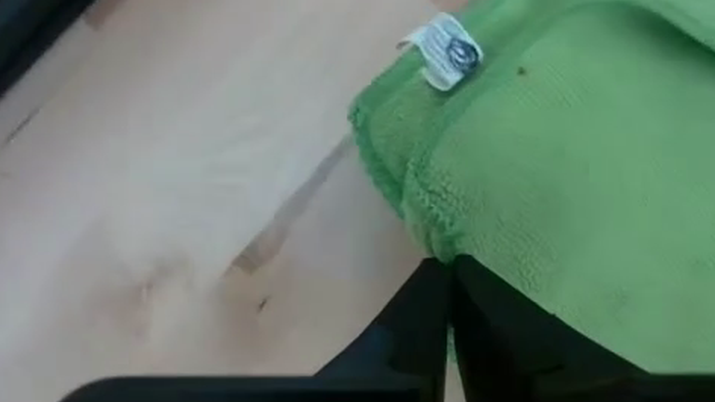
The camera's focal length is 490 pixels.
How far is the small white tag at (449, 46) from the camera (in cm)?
15.4
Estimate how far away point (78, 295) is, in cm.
16.1
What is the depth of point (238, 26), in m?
0.167
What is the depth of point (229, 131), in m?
0.165
